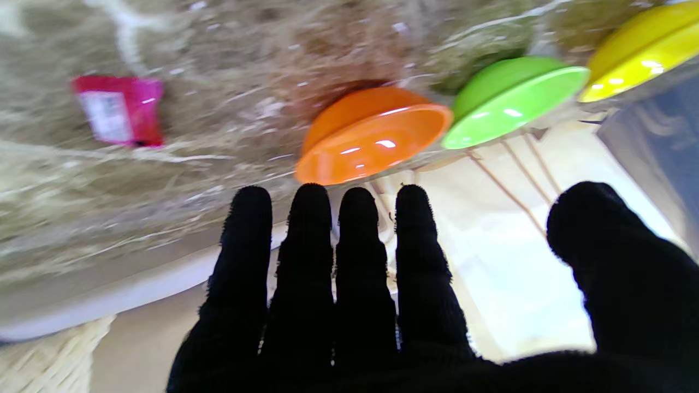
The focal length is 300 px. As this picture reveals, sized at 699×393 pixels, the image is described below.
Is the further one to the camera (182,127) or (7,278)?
(7,278)

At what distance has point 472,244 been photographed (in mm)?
610

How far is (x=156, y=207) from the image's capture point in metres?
0.343

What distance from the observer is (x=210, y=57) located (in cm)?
17.0

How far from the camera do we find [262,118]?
0.246 metres

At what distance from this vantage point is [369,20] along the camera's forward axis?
0.185m

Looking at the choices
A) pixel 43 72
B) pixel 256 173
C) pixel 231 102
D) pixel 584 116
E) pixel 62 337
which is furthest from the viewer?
pixel 584 116

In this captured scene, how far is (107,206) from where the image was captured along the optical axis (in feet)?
0.975

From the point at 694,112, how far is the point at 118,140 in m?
1.429

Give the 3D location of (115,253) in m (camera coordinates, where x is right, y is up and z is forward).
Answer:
(-0.355, -0.091, 0.446)

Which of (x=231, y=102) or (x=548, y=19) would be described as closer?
(x=231, y=102)

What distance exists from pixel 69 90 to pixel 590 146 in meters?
1.071

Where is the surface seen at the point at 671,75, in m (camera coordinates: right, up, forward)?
(0.616, 0.226, 0.558)

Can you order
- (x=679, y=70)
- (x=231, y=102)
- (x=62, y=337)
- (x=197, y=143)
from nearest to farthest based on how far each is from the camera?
1. (x=231, y=102)
2. (x=197, y=143)
3. (x=62, y=337)
4. (x=679, y=70)

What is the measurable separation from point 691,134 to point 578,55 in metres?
0.943

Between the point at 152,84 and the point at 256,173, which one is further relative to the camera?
the point at 256,173

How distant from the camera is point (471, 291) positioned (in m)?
0.555

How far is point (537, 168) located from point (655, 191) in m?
0.360

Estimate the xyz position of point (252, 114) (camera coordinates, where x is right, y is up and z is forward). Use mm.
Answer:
(-78, 63, 238)

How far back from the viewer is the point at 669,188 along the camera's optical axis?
81.6 centimetres

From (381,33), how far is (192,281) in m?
0.474

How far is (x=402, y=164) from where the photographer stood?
1.789ft

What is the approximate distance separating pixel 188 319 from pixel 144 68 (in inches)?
16.85
